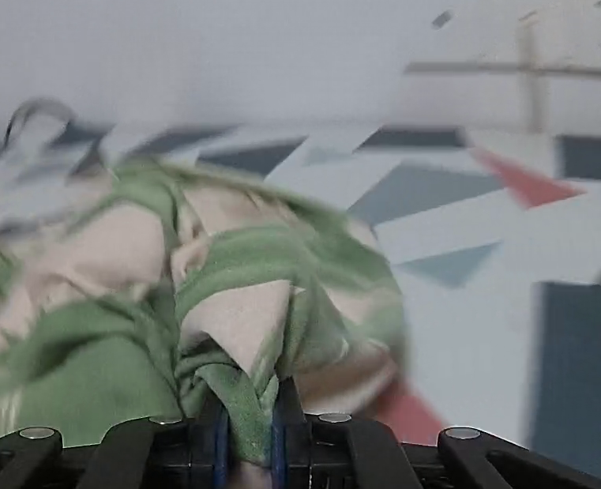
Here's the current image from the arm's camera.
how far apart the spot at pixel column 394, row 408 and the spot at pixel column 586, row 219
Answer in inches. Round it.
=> 9
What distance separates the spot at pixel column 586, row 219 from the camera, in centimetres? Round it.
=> 38
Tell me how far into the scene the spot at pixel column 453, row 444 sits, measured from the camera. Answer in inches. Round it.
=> 3
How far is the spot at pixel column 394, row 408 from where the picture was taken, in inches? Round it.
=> 10
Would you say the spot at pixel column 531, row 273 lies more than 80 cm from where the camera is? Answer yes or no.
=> no
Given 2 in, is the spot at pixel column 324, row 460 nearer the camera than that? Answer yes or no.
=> no
